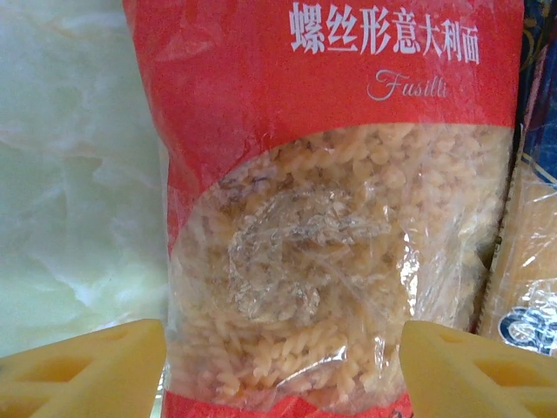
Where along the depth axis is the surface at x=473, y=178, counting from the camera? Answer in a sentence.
Seen from the camera, the surface at x=473, y=178 lies at a depth of 12.9 centimetres.
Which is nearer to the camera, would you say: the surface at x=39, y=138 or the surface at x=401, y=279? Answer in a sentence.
Between the surface at x=39, y=138 and the surface at x=401, y=279, the lens is nearest to the surface at x=401, y=279.
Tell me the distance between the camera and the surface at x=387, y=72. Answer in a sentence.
In this image, the depth of the surface at x=387, y=72 is roughly 10.6 centimetres.
